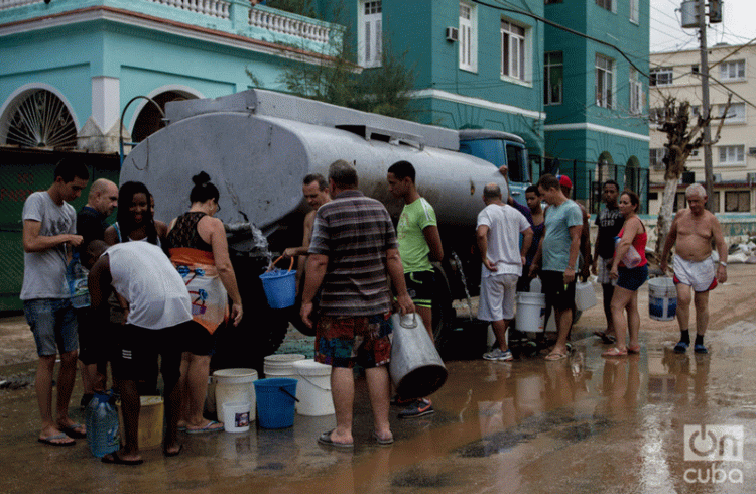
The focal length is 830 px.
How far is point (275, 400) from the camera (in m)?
5.965
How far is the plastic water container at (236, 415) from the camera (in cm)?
585.9
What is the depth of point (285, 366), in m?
6.473
